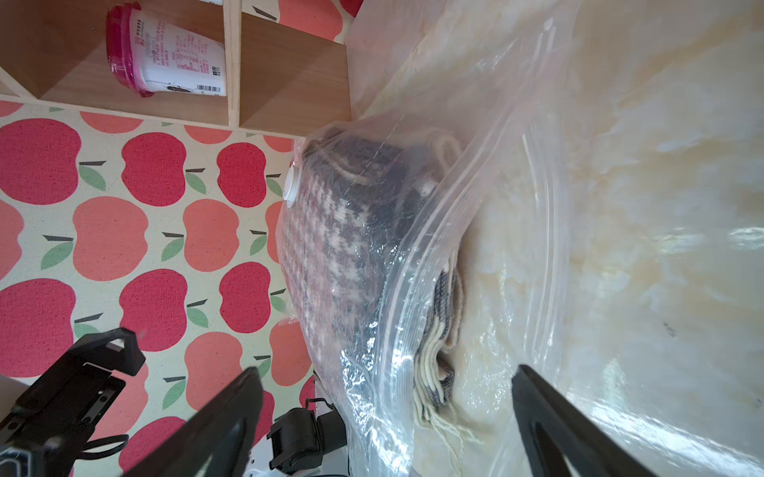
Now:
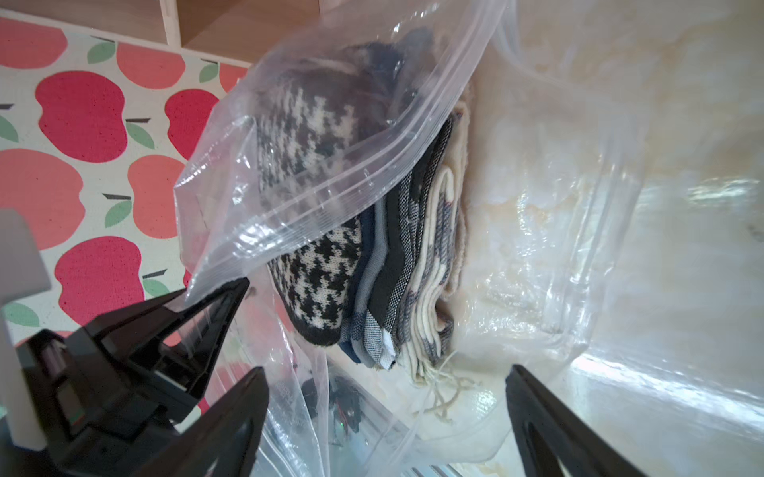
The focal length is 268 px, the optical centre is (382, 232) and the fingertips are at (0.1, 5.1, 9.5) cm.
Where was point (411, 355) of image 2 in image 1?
[416, 400]
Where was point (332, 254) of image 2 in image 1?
[349, 310]
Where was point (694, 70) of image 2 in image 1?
[619, 197]
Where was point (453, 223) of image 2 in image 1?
[449, 289]
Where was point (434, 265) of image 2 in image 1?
[434, 323]
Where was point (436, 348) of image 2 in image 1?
[439, 395]
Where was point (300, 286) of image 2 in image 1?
[322, 336]
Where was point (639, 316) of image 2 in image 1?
[595, 384]
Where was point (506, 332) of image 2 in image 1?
[496, 387]
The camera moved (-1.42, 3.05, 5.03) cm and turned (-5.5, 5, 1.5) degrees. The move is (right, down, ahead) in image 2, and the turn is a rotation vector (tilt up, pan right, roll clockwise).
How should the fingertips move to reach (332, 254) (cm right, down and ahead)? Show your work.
Match in image 1: (349, 310)
Lens distortion: small, but non-square pixels can throw off triangulation
Depth by eye ≈ 21.7 cm
Right of the camera = (x - centre x) × depth / focal length = (332 - 382) × 21.7 / 268 = -4.0 cm
Down from the camera = (y - centre y) × depth / focal length = (254 - 232) × 21.7 / 268 = 1.8 cm
Offset = (right, down, depth) - fingertips = (-4.0, 1.8, 21.7) - (0.1, 5.1, 9.5) = (-4.1, -3.3, 12.2) cm
Between the fingers? no
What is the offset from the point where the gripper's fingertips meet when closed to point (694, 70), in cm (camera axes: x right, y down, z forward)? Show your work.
Match in image 1: (619, 197)
Lens distortion: small
Without the rotation = (619, 197) rotated by (5.5, -5, -1.5) degrees = (583, 168)
Disparity in x = 583 - 694 = -111 px
Pixels from centre = 583 - 382 = 201 px
Depth = (focal length × move right - pixels from centre × move ahead) / disparity = (268 × (-1.42) - 201 × 5.03) / (-111) = (-380.56 - 1011.03) / (-111) = -1391.59 / (-111) = 12.5 cm
Right of the camera ≈ 14.6 cm
Down from the camera ≈ -7.1 cm
Offset = (right, down, depth) - fingertips = (14.6, -7.1, 12.5) - (0.1, 5.1, 9.5) = (14.5, -12.2, 3.0) cm
Between the fingers? no
